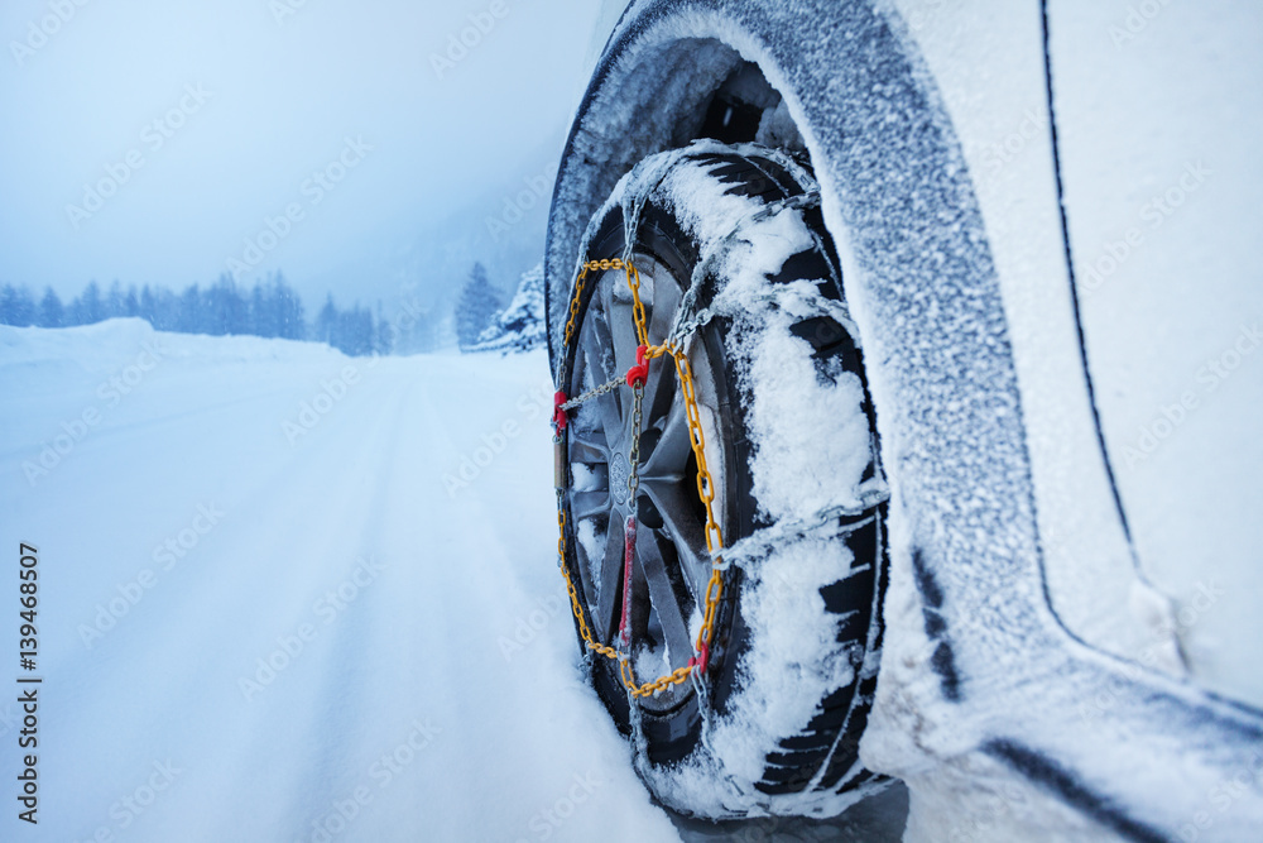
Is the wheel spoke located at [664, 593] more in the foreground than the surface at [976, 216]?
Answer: Nope.
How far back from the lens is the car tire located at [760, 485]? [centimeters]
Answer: 51.0 centimeters.
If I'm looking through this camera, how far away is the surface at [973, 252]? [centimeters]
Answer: 38.0 centimeters.
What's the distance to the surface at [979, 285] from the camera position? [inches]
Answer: 14.9 inches.
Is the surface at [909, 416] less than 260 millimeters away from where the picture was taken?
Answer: Nope.
